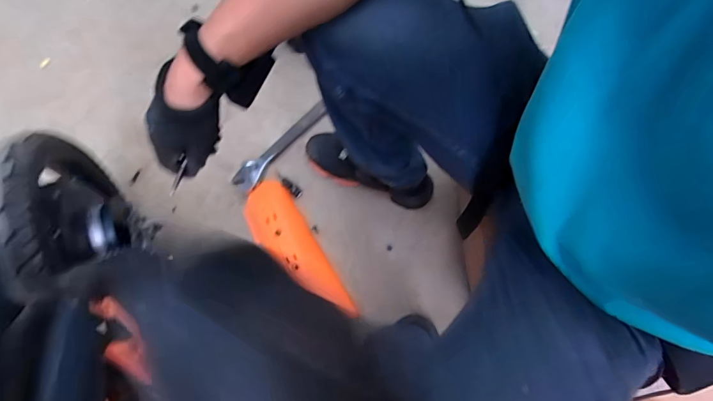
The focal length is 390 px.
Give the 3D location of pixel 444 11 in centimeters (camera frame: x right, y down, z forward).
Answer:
(8.9, -19.1, 39.4)

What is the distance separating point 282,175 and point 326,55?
46.0 centimetres

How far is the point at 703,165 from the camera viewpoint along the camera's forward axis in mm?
227

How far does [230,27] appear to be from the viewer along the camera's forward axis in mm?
347

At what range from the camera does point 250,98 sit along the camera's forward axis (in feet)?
1.448

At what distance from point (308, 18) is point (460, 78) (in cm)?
16.8

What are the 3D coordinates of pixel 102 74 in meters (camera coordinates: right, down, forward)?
(-0.607, -0.302, 0.932)

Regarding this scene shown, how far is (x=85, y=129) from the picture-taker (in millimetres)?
950

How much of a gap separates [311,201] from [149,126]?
436 millimetres

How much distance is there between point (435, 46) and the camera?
391 millimetres

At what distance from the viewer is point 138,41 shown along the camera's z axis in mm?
955

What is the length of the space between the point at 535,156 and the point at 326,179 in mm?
526

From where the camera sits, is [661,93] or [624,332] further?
[624,332]

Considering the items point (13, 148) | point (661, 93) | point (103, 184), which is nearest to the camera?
point (661, 93)

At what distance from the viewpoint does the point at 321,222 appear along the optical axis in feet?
2.638

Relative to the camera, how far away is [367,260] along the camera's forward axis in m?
0.768

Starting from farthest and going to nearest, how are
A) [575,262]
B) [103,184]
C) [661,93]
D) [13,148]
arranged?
[103,184]
[13,148]
[575,262]
[661,93]

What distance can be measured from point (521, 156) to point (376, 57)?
17.3 centimetres

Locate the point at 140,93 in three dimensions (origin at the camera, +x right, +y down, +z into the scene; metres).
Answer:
(-0.537, -0.266, 0.969)

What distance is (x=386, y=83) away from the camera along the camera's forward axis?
41.9 cm

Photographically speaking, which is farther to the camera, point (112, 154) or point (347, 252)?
point (112, 154)

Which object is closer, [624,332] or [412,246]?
[624,332]

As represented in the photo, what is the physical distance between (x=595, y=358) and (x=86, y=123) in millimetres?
1106
